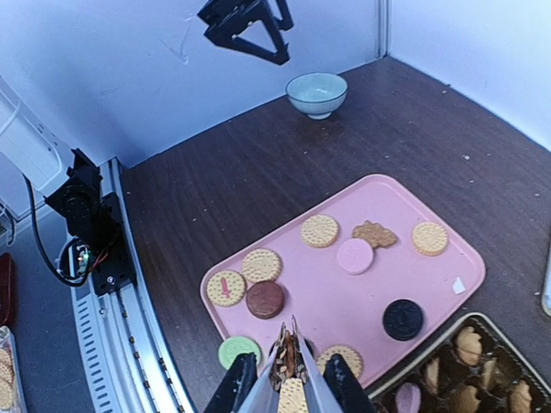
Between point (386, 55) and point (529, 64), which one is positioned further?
point (386, 55)

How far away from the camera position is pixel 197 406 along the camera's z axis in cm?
28.4

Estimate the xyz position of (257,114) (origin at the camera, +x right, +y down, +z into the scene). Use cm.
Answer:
(-3.7, -18.3, 60.2)

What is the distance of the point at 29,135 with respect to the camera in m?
0.27

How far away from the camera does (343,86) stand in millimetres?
528

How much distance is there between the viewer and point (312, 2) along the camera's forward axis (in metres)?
0.57

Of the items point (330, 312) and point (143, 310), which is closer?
point (330, 312)

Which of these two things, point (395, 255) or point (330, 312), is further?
point (395, 255)

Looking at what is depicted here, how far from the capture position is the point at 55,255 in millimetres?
449

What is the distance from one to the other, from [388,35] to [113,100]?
68.6cm

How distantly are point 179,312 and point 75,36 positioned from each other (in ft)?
1.60

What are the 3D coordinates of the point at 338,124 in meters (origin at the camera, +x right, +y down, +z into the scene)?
(0.114, -0.149, 0.544)

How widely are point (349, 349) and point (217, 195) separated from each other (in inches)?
11.78

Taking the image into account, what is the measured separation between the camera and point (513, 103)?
0.47 m

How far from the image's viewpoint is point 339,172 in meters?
0.47

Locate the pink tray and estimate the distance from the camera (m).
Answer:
[327,288], 0.350 m

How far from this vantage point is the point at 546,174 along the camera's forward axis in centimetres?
39.1

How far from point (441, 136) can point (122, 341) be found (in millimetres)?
591

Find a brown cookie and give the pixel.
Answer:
(287, 359)
